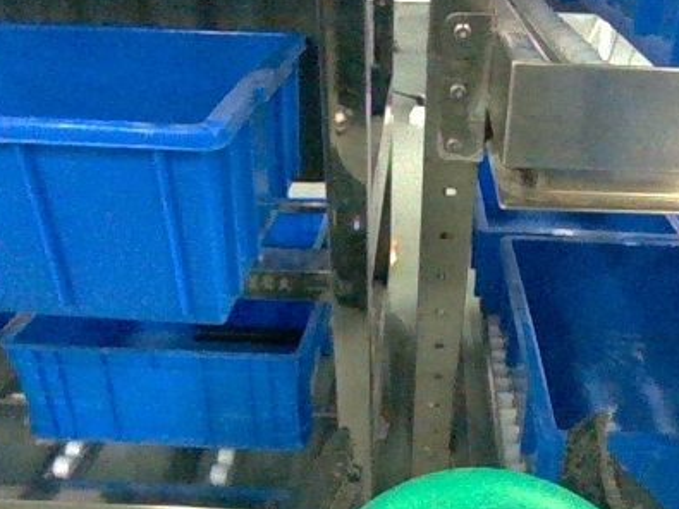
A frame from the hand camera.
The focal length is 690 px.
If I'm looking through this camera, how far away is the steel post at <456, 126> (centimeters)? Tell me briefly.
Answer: Close to 58.2 centimetres.
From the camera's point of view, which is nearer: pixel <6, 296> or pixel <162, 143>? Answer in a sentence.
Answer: Pixel <162, 143> sits closer.
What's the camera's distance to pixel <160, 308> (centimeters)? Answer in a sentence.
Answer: The camera is 54.2 centimetres from pixel <160, 308>.
